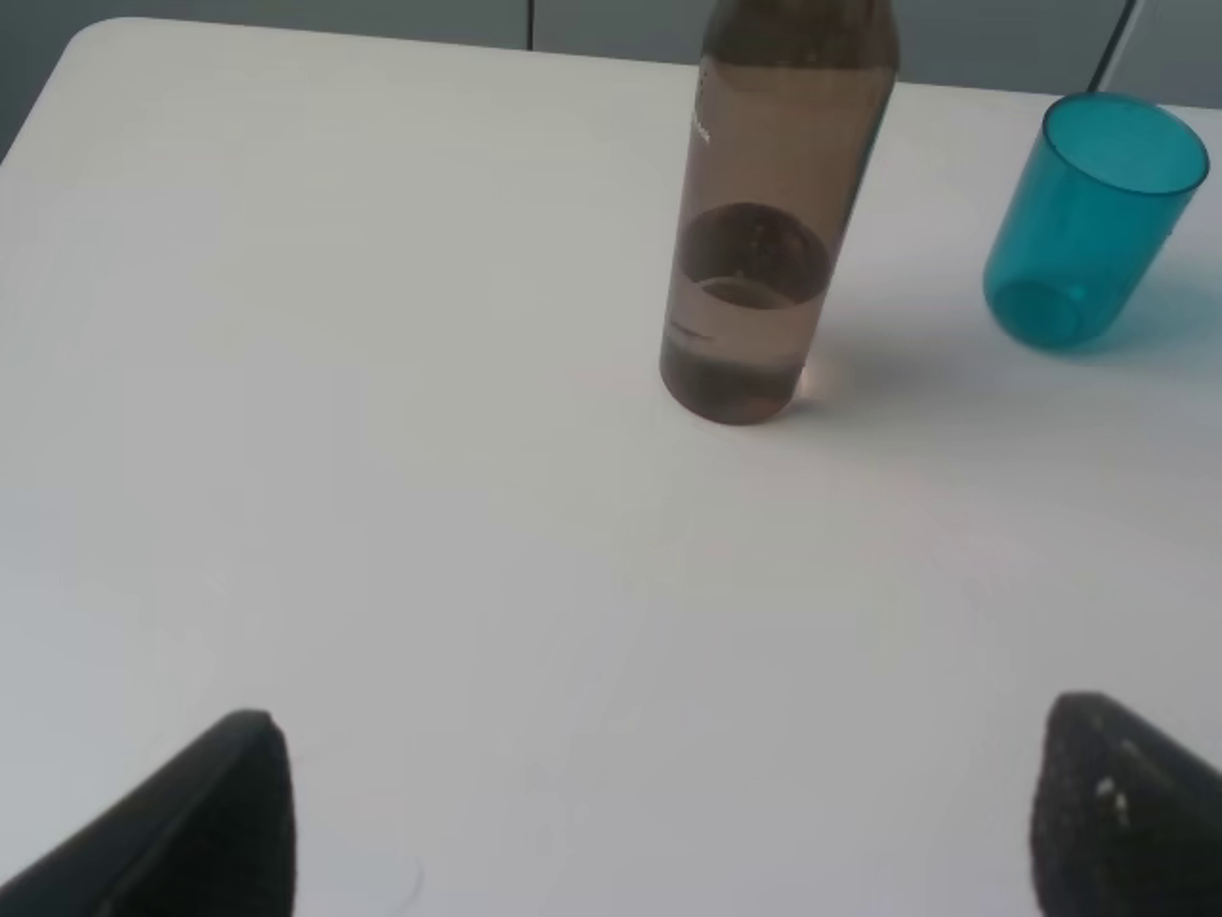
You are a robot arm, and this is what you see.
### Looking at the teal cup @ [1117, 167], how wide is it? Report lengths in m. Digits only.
0.06

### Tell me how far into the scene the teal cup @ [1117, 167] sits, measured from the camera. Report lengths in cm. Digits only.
51

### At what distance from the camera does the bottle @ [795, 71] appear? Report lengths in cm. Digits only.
37

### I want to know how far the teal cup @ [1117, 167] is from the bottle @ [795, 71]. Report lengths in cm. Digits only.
21

